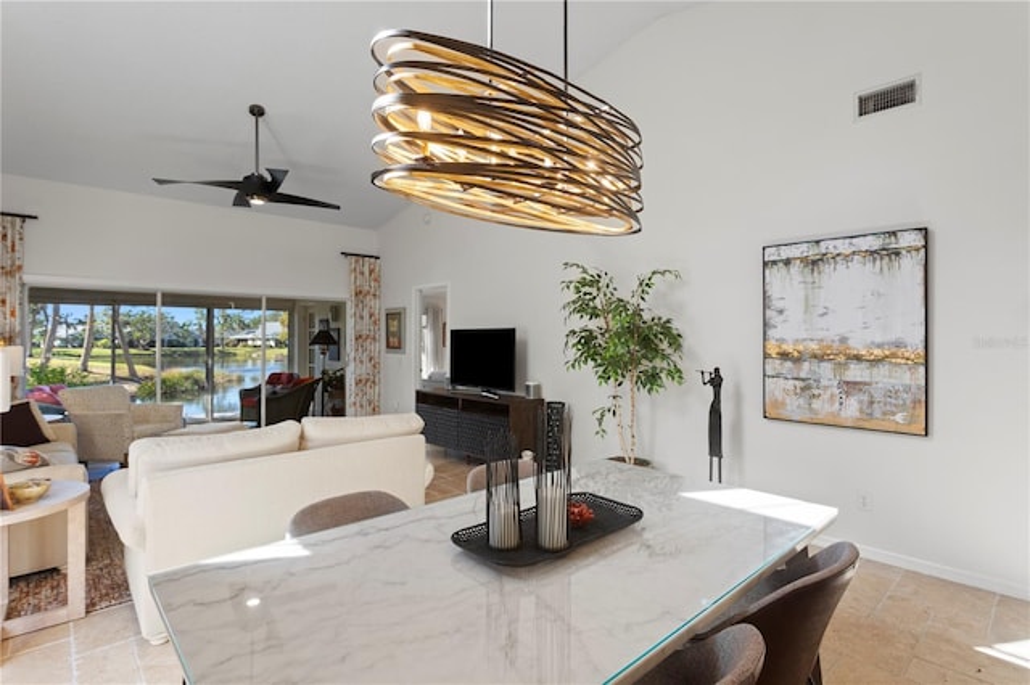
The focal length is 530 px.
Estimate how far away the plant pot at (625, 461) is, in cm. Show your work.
Endpoints: (607, 457), (651, 464)
Physical size ≈ 37.5 cm
Apparent size = √((651 - 607)² + (464 - 457)²) = 45 px
Distance = focal length × physical size / apparent size = 530 × 37.5 / 45 = 441.7 cm
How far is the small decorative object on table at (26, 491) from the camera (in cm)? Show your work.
Endpoints: (8, 496), (50, 486)
Physical size ≈ 20.7 cm
Apparent size = √((50 - 8)² + (496 - 486)²) = 43 px
Distance = focal length × physical size / apparent size = 530 × 20.7 / 43 = 255.1 cm
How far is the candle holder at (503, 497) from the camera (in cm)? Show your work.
Endpoints: (500, 429), (503, 550)
Physical size ≈ 33.3 cm
Apparent size = √((503 - 500)² + (550 - 429)²) = 121 px
Distance = focal length × physical size / apparent size = 530 × 33.3 / 121 = 145.9 cm
